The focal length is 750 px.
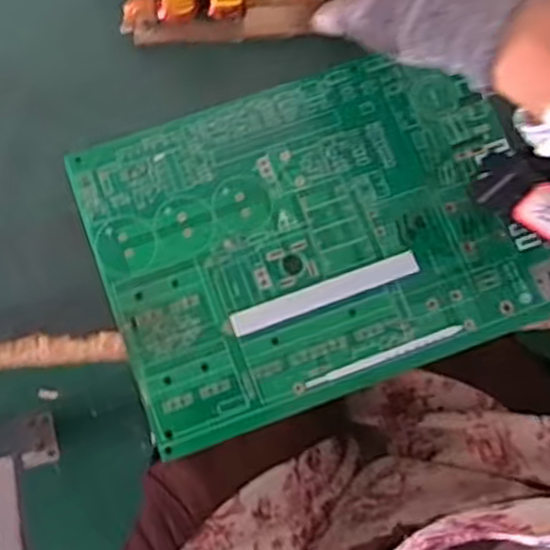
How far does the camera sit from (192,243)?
43.5 centimetres

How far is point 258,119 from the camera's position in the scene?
0.452 m

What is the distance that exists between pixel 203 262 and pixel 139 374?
0.072 m

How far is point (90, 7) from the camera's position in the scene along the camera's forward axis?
0.442 meters

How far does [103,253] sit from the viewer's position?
43.0 centimetres

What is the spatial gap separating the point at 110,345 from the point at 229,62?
187mm

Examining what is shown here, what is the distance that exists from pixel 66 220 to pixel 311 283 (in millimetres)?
147

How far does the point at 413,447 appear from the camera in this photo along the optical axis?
58.0cm

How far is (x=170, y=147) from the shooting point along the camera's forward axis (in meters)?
0.445

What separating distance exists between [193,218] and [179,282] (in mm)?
38

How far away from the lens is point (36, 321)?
419 millimetres

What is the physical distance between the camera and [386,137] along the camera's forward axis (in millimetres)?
461

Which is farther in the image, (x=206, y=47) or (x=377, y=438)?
(x=377, y=438)

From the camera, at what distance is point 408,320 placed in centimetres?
44.0

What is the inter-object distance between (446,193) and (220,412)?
18.4cm

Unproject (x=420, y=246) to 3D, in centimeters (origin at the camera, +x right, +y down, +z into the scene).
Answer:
(8.4, -1.8, 45.0)

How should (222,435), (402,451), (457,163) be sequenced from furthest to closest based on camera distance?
(402,451) > (457,163) > (222,435)

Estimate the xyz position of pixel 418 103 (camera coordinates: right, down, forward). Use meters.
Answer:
(0.088, -0.105, 0.466)

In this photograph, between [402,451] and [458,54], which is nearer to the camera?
[458,54]

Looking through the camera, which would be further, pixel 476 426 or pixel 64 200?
pixel 476 426

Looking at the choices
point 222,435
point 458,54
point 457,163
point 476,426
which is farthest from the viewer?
point 476,426

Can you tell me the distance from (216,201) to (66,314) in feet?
0.354

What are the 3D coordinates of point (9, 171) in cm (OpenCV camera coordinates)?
(-15.7, -6.1, 43.1)
